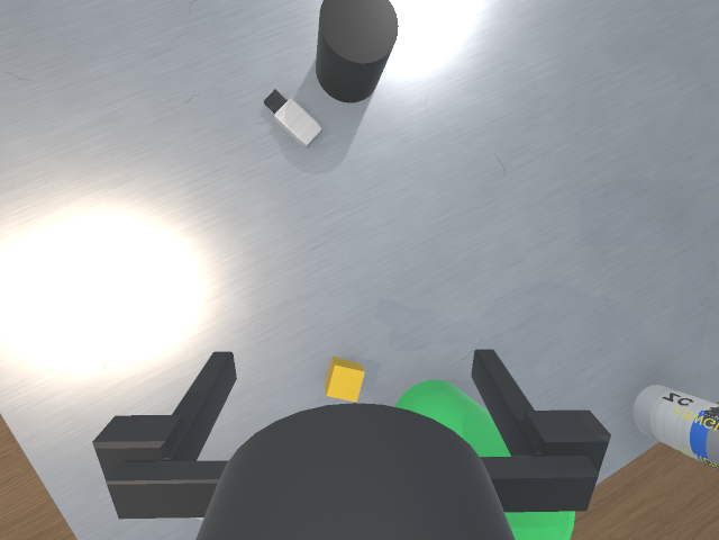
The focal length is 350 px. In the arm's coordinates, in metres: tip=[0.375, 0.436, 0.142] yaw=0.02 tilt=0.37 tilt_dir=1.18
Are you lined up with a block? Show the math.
Block: at (344, 379)
Going straight down, the gripper lands at: (328, 316)
Offset right in the image ~ 0.009 m
Offset up in the image ~ -0.040 m
Image right, in the arm's axes = (cos(yaw), sin(yaw)) = (cos(0.02), sin(0.02)) = (1.000, 0.020)
Image up, in the arm's axes = (-sin(yaw), cos(yaw)) = (-0.020, 1.000)
Move = offset right * image right + offset up * image up = 0.009 * (1.000, 0.020) + (-0.040) * (-0.020, 1.000) = (0.010, -0.040) m
New position = tip + move = (0.375, 0.436) + (0.010, -0.040) = (0.385, 0.396) m
Length of the move = sqrt(0.010**2 + (-0.040)**2) = 0.041 m
Lined up (within 0.02 m)? 0.041 >= 0.02, so no
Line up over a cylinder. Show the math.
Cylinder: at (354, 46)
Going straight down, the gripper lands at: (328, 316)
Offset right in the image ~ 0.012 m
Offset up in the image ~ 0.166 m
Image right, in the arm's axes = (cos(yaw), sin(yaw)) = (cos(0.02), sin(0.02)) = (1.000, 0.020)
Image up, in the arm's axes = (-sin(yaw), cos(yaw)) = (-0.020, 1.000)
Move = offset right * image right + offset up * image up = 0.012 * (1.000, 0.020) + 0.166 * (-0.020, 1.000) = (0.009, 0.166) m
New position = tip + move = (0.375, 0.436) + (0.009, 0.166) = (0.384, 0.602) m
Length of the move = sqrt(0.009**2 + 0.166**2) = 0.166 m
Lined up before moving (within 0.02 m)? 0.166 >= 0.02, so no
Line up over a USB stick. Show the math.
USB stick: at (293, 118)
Going straight down, the gripper lands at: (328, 316)
Offset right in the image ~ -0.024 m
Offset up in the image ~ 0.139 m
Image right, in the arm's axes = (cos(yaw), sin(yaw)) = (cos(0.02), sin(0.02)) = (1.000, 0.020)
Image up, in the arm's axes = (-sin(yaw), cos(yaw)) = (-0.020, 1.000)
Move = offset right * image right + offset up * image up = -0.024 * (1.000, 0.020) + 0.139 * (-0.020, 1.000) = (-0.027, 0.139) m
New position = tip + move = (0.375, 0.436) + (-0.027, 0.139) = (0.348, 0.575) m
Length of the move = sqrt((-0.027)**2 + 0.139**2) = 0.142 m
Lined up before moving (within 0.02 m)? 0.142 >= 0.02, so no
